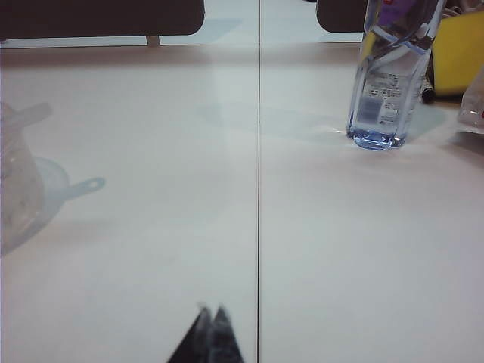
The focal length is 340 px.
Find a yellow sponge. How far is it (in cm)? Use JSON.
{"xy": [457, 51], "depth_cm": 43.4}
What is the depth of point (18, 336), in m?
0.210
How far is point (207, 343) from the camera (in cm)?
20.3
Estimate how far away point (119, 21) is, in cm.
61.8
